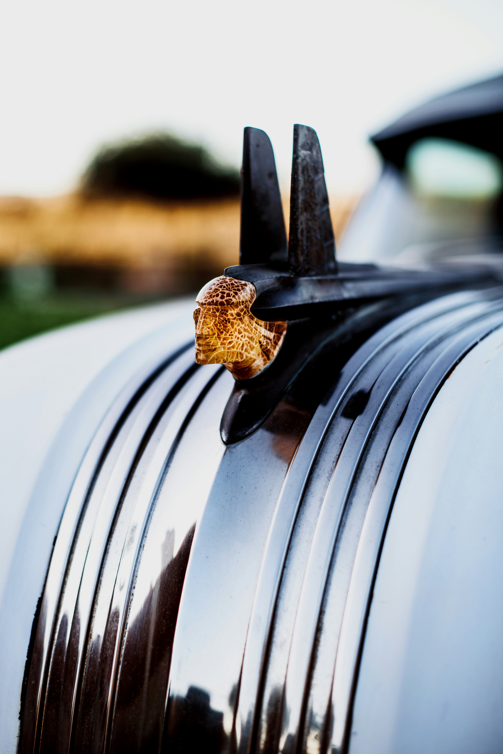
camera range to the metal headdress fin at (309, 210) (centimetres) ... 42.3
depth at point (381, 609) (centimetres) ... 34.7
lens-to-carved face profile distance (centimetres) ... 37.8
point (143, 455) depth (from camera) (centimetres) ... 42.8
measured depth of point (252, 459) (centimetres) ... 39.3
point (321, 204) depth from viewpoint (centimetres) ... 43.3
